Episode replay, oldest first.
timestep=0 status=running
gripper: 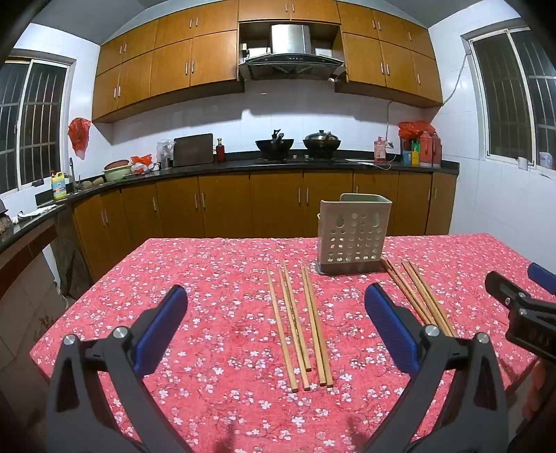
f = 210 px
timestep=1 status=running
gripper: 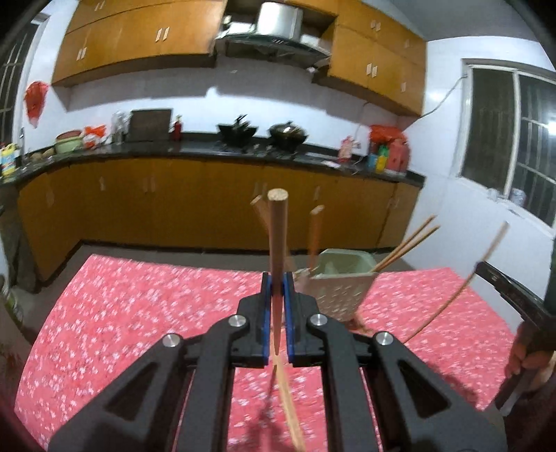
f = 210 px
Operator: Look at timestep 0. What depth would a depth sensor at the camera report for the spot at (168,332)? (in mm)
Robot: ~83 mm
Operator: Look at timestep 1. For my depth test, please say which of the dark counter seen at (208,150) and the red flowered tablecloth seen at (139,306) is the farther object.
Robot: The dark counter
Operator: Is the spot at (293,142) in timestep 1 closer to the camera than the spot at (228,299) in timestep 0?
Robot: No
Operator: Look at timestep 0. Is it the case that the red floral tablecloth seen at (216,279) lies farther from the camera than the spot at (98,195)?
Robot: No
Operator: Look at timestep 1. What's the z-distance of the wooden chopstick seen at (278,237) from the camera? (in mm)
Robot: ~89 mm
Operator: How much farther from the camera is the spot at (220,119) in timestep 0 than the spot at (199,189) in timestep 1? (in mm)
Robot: 512 mm
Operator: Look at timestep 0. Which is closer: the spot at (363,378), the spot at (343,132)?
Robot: The spot at (363,378)
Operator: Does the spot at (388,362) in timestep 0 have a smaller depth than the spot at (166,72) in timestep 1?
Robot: Yes
